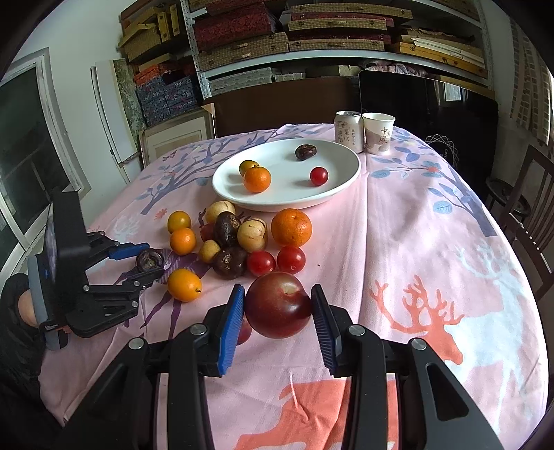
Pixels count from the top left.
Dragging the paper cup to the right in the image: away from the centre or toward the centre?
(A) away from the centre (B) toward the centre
A
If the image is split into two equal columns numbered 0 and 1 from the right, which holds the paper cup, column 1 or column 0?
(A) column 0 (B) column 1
A
